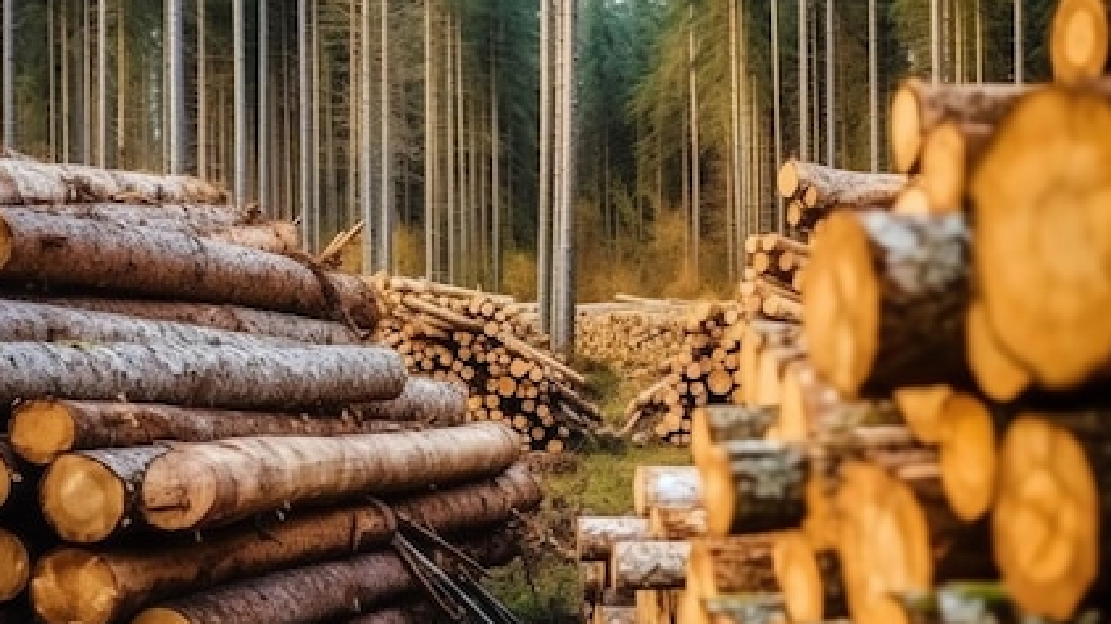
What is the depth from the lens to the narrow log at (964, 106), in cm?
348.6
